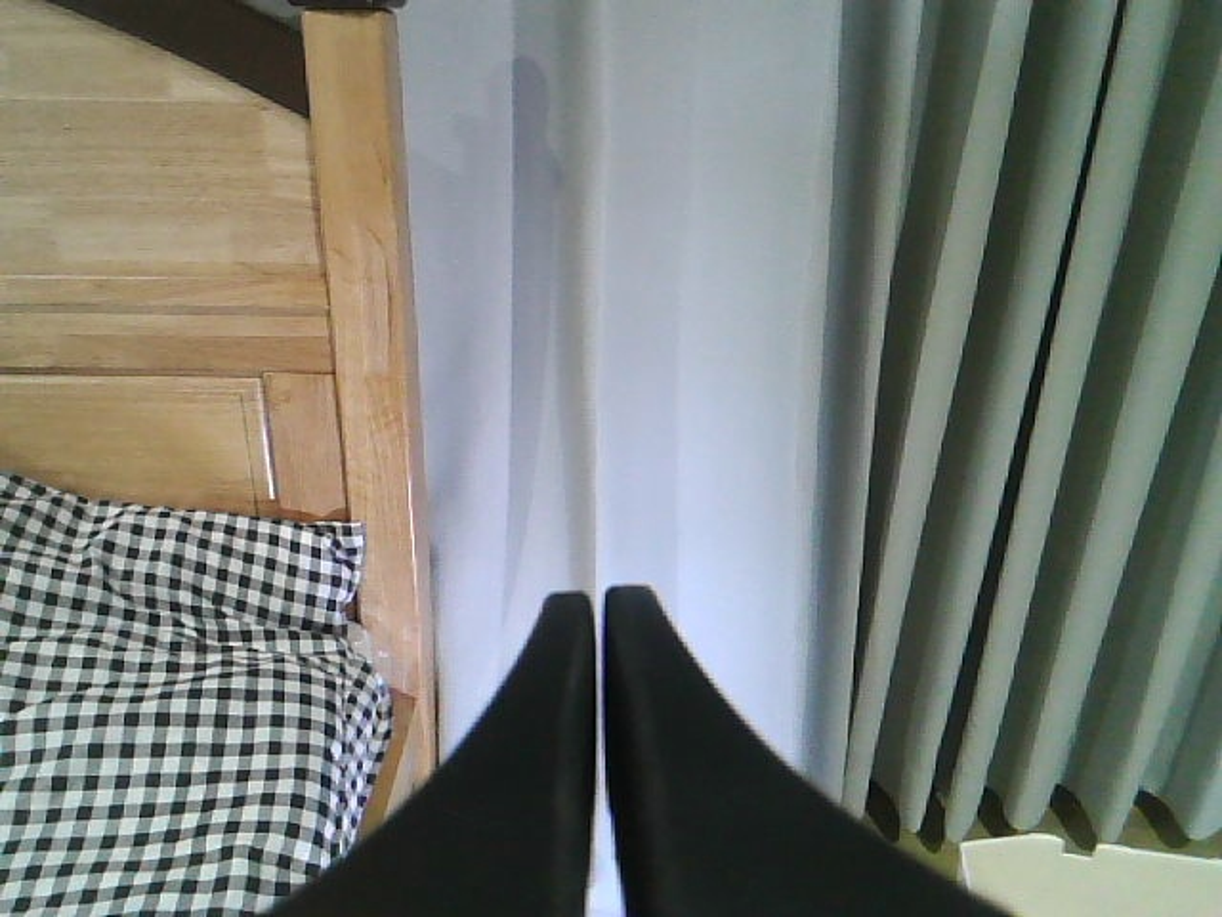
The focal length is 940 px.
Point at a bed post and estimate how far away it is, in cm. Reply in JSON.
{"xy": [350, 46], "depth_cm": 72.1}
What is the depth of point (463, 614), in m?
1.003
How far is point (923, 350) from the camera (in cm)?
101.2
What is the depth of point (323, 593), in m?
0.863
